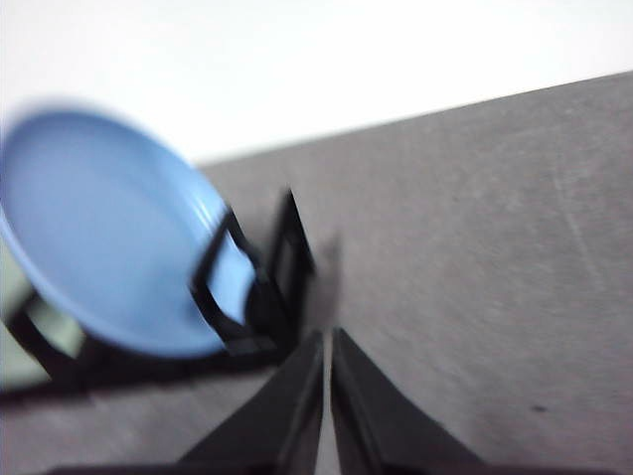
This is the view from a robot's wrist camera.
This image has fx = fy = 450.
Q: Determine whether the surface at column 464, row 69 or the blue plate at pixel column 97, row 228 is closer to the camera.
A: the blue plate at pixel column 97, row 228
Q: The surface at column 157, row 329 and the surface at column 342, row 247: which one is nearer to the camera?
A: the surface at column 157, row 329
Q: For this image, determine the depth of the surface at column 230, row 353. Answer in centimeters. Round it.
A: approximately 31 cm
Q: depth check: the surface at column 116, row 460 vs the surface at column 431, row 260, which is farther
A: the surface at column 431, row 260
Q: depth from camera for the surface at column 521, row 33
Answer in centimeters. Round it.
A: approximately 62 cm
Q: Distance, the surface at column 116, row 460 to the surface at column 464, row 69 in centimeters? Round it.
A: approximately 63 cm
